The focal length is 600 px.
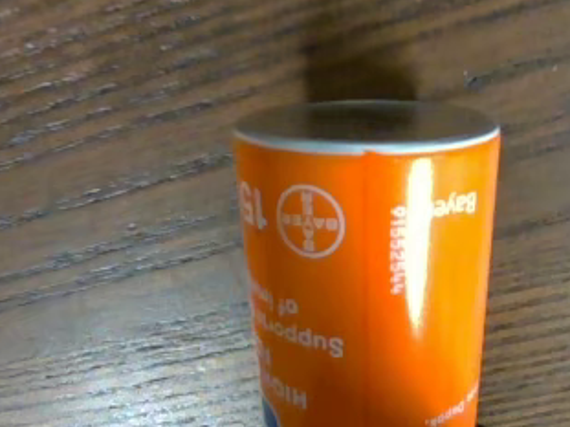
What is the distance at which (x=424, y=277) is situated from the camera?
0.061m

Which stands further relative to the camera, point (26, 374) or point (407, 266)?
point (26, 374)

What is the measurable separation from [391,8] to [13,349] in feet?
0.253

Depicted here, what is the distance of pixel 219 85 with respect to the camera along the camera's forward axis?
0.079 meters

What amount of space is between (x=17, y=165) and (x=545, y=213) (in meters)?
0.072

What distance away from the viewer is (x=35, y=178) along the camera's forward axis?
0.288ft

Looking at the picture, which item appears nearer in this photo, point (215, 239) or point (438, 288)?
point (438, 288)

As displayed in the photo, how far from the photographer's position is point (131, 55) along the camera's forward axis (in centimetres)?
8.0

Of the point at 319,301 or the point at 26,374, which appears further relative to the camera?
the point at 26,374

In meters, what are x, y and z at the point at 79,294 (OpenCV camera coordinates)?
(-0.030, 0.012, 0.094)

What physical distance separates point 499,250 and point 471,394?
0.069ft

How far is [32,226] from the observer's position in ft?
0.298

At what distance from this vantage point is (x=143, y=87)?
81 millimetres

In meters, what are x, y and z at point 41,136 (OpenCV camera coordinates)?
(-0.032, -0.010, 0.086)

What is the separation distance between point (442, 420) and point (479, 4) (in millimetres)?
50

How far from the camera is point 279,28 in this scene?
0.075 m

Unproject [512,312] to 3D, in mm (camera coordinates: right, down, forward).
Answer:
(33, 14, 82)

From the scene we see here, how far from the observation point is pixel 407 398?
0.064 meters

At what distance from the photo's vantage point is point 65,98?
0.275 ft
